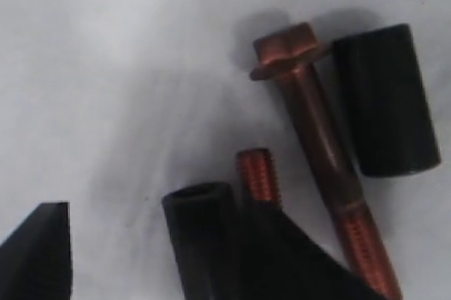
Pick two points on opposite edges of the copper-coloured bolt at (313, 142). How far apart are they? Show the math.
True span ~ 6.0 cm
Endpoints: (280, 32), (350, 264)
Span in pixels = sqrt((350 - 280)**2 + (264 - 32)**2) = 242 px
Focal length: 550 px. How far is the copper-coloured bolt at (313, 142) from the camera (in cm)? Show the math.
Depth = focal length * true span / span in pixels = 550 * 6.0 / 242 = 13.6 cm
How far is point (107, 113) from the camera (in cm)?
14.8
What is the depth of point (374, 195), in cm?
14.4
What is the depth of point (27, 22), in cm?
14.9
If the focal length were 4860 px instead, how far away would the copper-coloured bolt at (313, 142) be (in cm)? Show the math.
Depth = focal length * true span / span in pixels = 4860 * 6.0 / 242 = 120.5 cm
